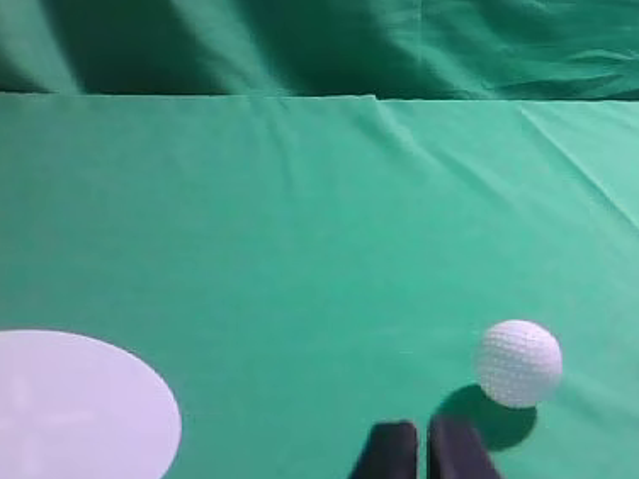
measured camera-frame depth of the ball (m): 0.368
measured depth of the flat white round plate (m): 0.333
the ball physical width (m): 0.039
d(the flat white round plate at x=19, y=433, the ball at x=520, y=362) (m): 0.207
